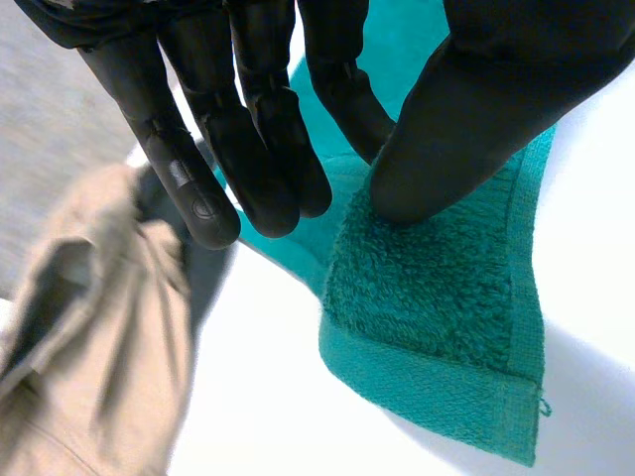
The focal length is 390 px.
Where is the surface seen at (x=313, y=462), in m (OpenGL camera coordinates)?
(-0.003, -0.127, -0.222)

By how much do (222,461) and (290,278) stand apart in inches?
5.21

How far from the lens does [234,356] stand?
0.29m

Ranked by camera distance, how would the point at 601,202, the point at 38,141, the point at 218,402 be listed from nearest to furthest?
the point at 601,202
the point at 218,402
the point at 38,141

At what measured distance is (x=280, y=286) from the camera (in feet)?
0.98

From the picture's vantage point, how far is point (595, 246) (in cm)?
19.2

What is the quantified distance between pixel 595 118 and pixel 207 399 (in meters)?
0.31

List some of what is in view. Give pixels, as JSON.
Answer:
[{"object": "green towel", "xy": [437, 298]}]

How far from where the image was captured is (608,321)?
0.17 m

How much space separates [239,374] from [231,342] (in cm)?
2.6

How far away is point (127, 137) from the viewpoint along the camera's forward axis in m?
0.67

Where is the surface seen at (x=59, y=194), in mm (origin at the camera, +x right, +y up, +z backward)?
(-431, 77, -642)

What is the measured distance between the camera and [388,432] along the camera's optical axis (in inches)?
8.24

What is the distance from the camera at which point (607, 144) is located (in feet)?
0.69

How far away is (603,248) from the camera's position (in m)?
0.19

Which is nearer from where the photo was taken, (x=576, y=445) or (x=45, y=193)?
(x=576, y=445)

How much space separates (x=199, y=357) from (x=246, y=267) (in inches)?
3.10

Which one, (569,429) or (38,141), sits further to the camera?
(38,141)
